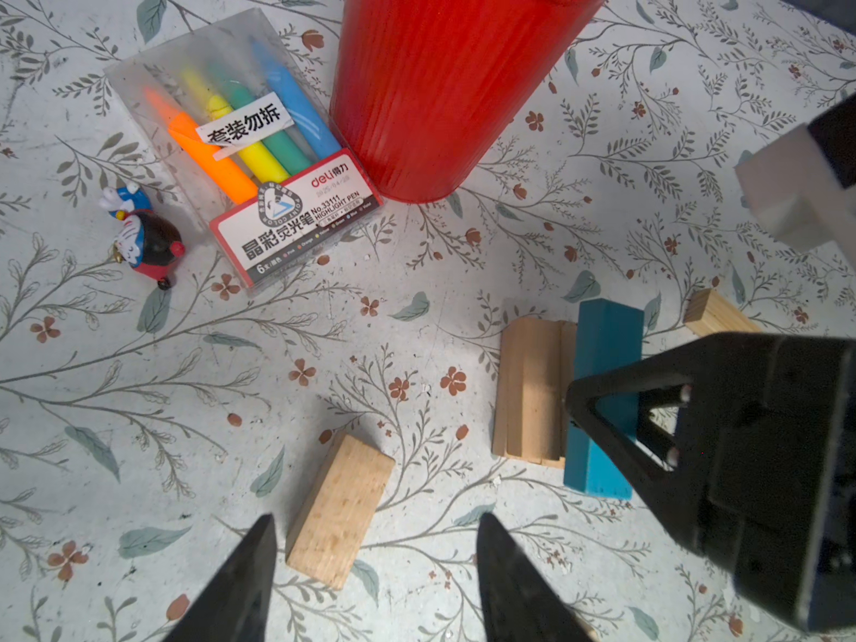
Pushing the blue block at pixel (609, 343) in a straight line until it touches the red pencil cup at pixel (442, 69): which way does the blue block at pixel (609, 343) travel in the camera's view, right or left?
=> Left.
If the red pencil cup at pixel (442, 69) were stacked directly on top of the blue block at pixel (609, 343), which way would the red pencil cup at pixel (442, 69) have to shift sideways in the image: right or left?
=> Right.
